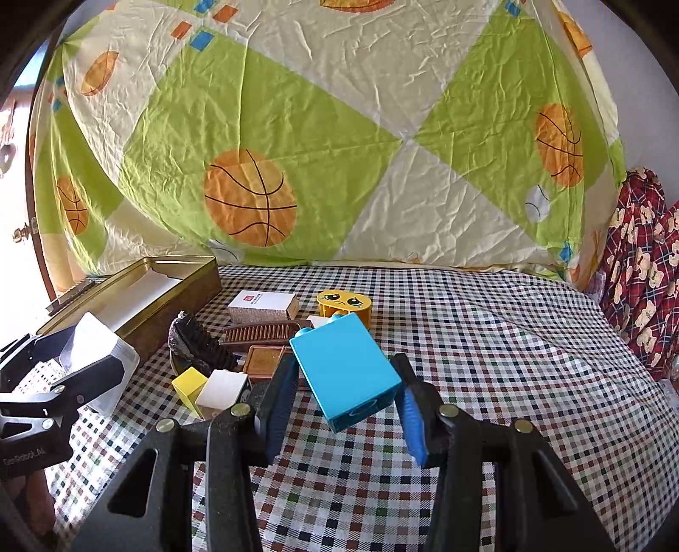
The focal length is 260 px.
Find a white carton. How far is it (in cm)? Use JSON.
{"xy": [263, 308], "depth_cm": 28.5}
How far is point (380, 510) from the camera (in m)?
0.117
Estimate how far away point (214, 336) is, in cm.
27.6
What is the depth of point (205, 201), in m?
0.364
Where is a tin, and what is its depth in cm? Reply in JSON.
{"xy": [127, 297], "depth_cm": 34.0}
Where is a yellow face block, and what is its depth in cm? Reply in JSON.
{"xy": [343, 306], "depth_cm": 27.8}
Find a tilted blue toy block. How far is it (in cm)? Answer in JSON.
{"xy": [345, 370], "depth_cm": 9.6}
